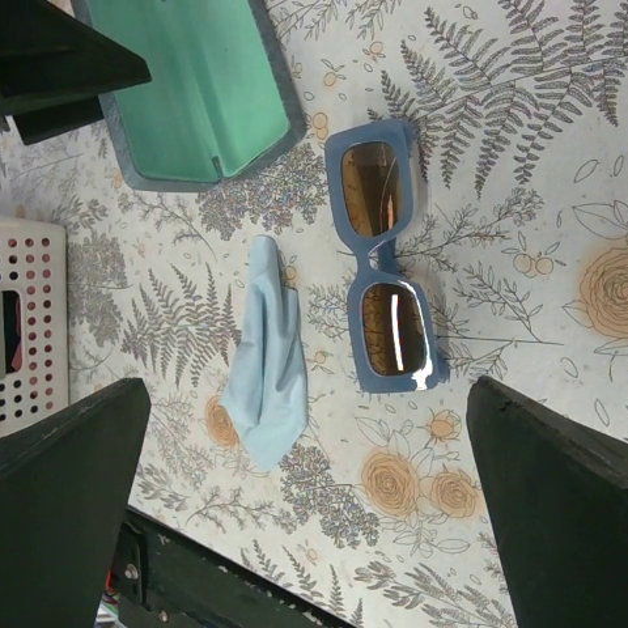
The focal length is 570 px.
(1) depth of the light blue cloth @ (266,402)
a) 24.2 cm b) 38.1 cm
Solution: b
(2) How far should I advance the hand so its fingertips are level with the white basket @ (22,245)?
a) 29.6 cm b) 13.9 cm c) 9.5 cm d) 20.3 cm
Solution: a
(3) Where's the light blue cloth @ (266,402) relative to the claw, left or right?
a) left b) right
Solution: a
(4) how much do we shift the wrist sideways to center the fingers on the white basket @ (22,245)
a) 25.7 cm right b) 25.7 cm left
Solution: b
